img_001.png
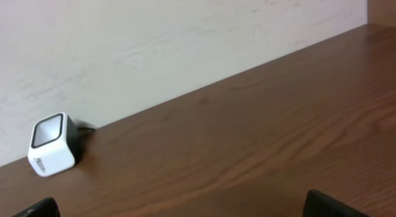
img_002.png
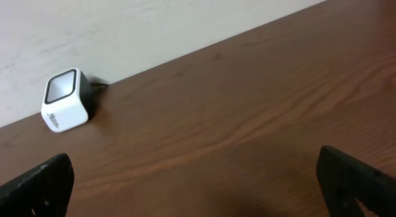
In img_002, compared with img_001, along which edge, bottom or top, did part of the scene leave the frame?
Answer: top
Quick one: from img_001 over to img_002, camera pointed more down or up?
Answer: down
